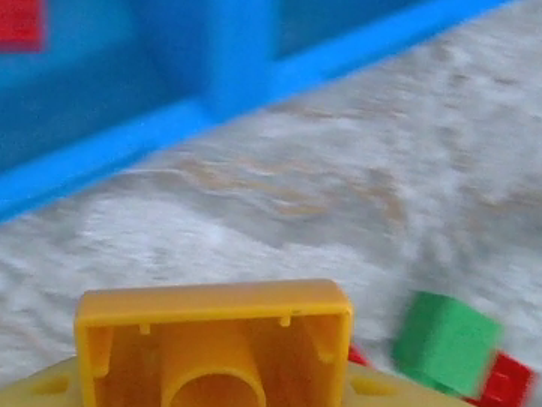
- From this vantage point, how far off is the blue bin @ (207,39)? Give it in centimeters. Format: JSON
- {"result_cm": 20.1}
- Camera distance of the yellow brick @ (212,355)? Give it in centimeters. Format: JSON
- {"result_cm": 6.9}
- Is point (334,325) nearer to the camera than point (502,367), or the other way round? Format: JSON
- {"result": "point (334,325)"}
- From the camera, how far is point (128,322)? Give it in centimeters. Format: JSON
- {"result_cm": 6.2}
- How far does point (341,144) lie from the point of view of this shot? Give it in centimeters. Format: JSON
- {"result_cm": 31.3}
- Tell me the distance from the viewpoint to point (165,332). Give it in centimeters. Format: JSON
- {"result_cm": 7.5}
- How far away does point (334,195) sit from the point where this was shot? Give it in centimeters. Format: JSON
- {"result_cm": 31.1}
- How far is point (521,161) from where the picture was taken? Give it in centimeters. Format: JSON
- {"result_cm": 34.7}
